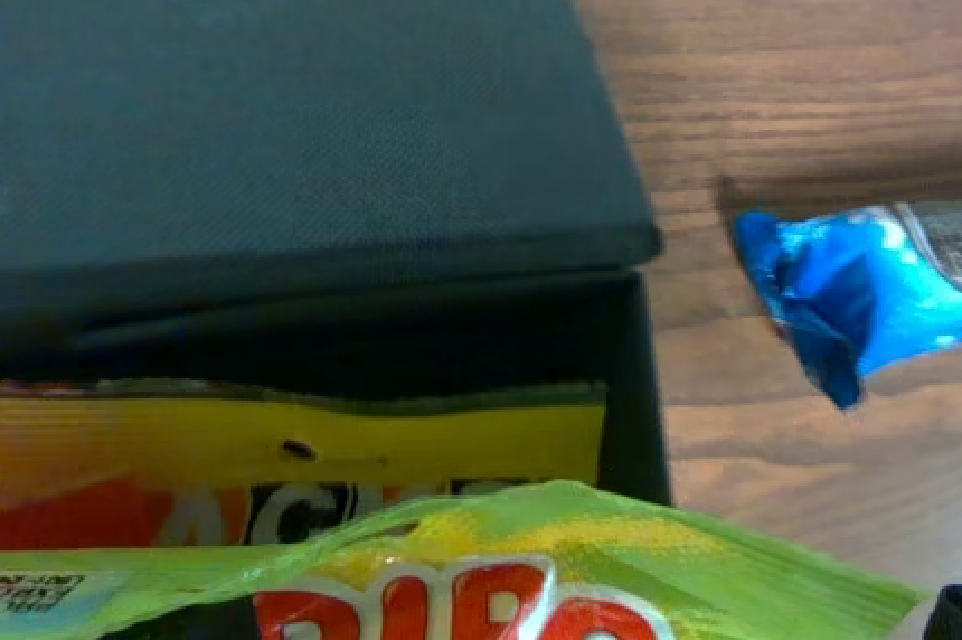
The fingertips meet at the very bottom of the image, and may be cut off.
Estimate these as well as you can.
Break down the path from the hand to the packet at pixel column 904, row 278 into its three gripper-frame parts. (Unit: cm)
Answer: 8.1 right, 1.2 up, 10.2 forward
